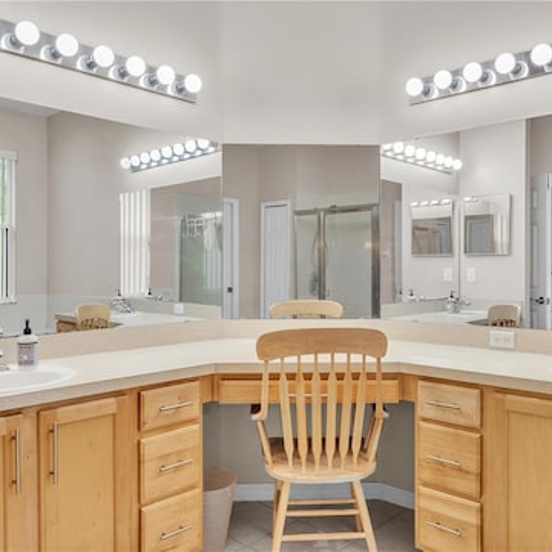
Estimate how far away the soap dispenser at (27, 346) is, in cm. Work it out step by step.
Edges: (27, 318), (27, 367)
Physical span: about 17.2 cm
Span in the image = 367 - 318 = 49 px
Focal length: about 560 px
Depth = focal length * physical span / span in the image = 560 * 17.2 / 49 = 196.6 cm
